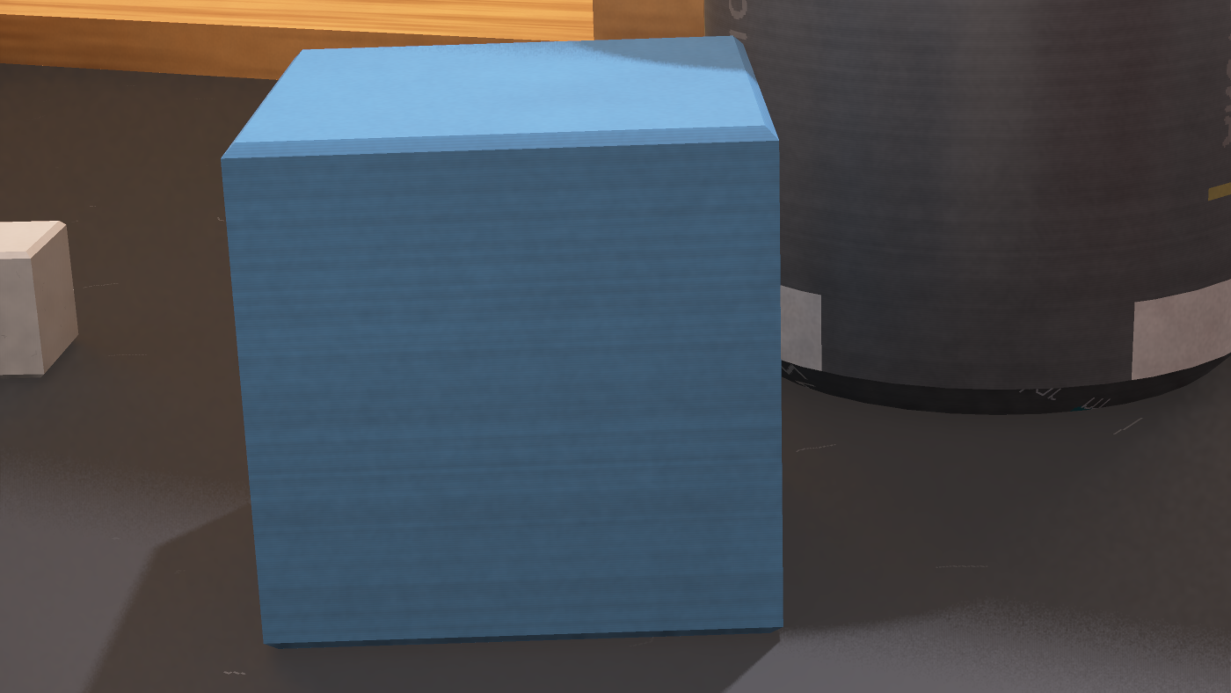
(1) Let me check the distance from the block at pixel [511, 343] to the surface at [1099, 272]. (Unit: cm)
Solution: Approx. 11 cm.
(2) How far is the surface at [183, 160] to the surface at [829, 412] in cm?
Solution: Approx. 23 cm.
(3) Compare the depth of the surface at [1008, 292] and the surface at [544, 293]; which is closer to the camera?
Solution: The surface at [544, 293].
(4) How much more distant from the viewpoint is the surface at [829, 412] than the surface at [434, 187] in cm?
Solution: Approx. 9 cm.
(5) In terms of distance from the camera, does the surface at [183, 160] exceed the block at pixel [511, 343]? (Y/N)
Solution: Y.
